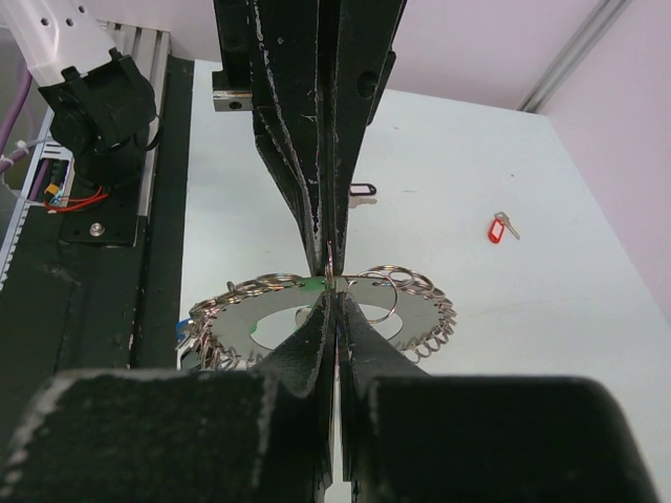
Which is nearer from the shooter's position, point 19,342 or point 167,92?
point 19,342

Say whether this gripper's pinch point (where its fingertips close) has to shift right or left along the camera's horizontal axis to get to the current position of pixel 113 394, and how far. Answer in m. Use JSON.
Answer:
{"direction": "left", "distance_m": 0.018}

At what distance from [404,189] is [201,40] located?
16.28 inches

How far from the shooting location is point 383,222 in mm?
565

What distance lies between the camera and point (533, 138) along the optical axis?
0.785 metres

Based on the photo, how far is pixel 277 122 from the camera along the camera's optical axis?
6.48 inches

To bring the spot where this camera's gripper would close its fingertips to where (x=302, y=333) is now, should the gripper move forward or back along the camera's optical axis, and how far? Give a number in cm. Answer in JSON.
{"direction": "back", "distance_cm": 4.7}

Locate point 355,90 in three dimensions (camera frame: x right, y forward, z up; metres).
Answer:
(0.006, 0.145, 0.058)

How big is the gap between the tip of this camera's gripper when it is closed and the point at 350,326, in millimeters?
43

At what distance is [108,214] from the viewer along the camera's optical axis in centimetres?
44.6

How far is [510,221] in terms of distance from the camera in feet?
2.098

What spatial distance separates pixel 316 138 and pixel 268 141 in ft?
0.188

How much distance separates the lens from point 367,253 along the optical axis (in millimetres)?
530

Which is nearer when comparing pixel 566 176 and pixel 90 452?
pixel 90 452

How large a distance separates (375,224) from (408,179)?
11.3 cm

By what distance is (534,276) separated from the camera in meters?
0.592

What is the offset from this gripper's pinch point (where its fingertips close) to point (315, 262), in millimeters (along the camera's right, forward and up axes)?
(-10, 31, 13)

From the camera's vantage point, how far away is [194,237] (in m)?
0.471

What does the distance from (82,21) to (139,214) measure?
0.630 feet

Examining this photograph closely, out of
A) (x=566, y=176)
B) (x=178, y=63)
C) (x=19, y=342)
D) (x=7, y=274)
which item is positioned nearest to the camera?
(x=19, y=342)

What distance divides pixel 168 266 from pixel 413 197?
35.1cm

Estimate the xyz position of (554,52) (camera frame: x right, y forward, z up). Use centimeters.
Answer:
(41.3, 78.2, 38.8)

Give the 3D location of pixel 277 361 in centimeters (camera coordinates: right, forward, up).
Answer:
(-1.3, 8.5, -2.2)

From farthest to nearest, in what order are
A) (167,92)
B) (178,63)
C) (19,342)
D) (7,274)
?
(178,63) → (167,92) → (7,274) → (19,342)

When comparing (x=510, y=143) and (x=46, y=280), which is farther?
(x=510, y=143)

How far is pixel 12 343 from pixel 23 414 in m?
0.066

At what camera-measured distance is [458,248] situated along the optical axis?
0.578 meters
